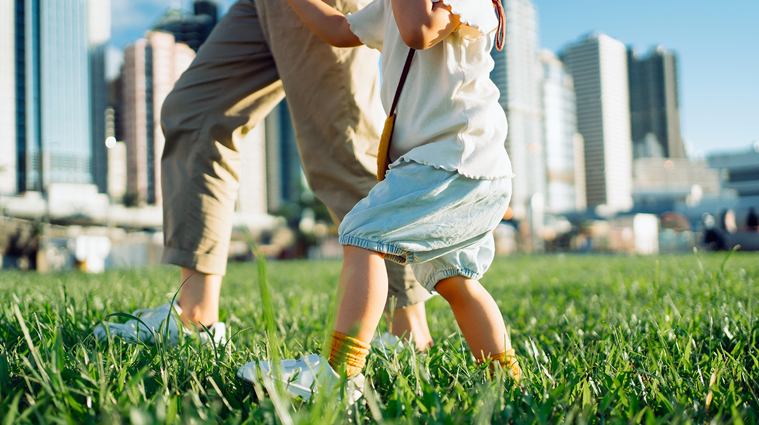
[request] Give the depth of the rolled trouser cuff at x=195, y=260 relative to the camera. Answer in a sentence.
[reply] It's about 1338 millimeters away.
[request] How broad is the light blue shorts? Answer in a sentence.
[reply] It's about 244 millimeters across.
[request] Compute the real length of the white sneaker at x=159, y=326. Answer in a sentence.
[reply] I'd say 255 millimeters.
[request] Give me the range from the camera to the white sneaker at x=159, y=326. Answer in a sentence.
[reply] I'd say 1135 millimeters.
